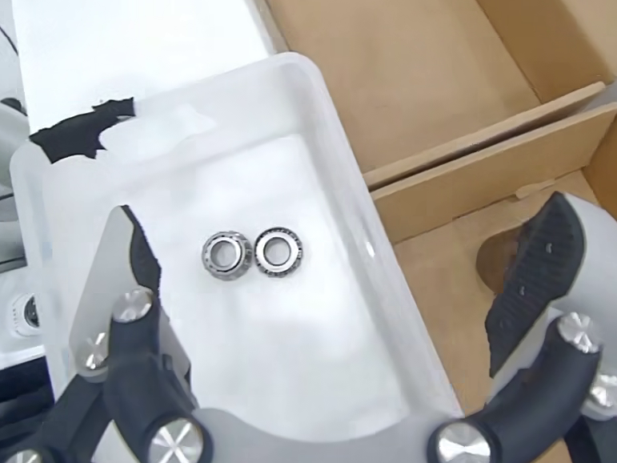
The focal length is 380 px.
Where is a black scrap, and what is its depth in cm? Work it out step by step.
Position in the image: (81, 129)
Endpoints: (45, 153), (135, 114)
Span in the image = √((135 − 45)² + (153 − 114)²) = 98 px
Physical span ≈ 6.1 cm
Depth = focal length × physical span ÷ span in the image = 380 × 6.1 ÷ 98 = 23.7 cm
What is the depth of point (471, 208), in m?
0.30
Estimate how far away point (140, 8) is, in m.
0.37
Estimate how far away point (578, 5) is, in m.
0.28
